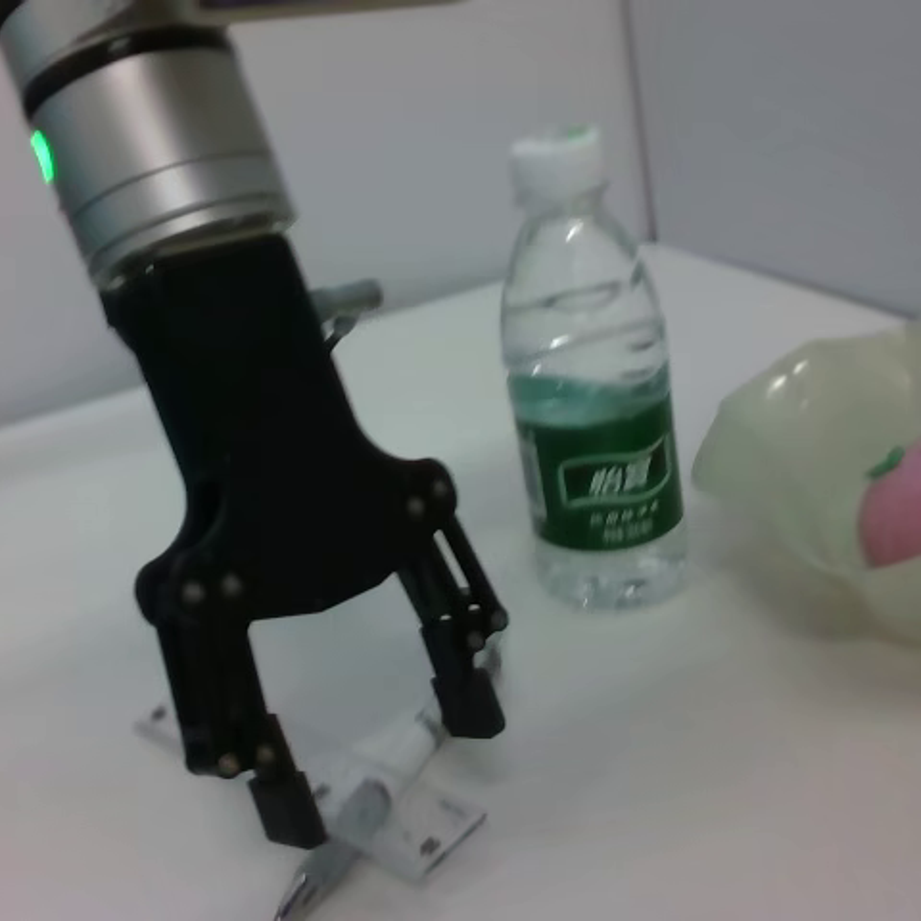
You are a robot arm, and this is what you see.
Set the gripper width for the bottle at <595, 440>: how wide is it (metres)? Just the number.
0.058

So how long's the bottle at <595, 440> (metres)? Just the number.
0.174

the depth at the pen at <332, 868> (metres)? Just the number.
0.345

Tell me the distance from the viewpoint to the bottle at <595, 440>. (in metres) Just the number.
0.411

